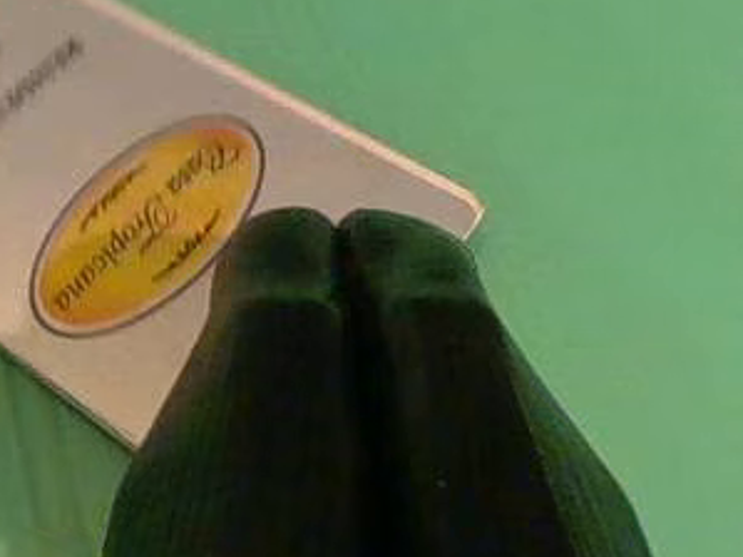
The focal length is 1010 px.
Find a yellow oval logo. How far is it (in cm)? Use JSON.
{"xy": [108, 220], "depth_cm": 13.0}
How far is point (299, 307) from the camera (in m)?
0.08
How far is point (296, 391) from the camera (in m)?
0.07
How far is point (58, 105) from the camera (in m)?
0.14
